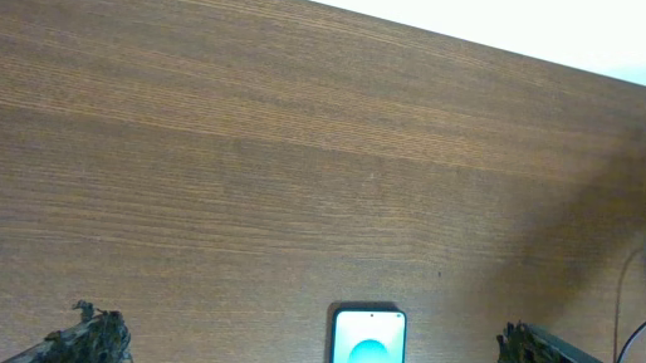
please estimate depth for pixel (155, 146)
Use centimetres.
35.8 cm
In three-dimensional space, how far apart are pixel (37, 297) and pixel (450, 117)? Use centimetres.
42.8 cm
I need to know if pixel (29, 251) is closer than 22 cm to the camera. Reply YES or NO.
NO
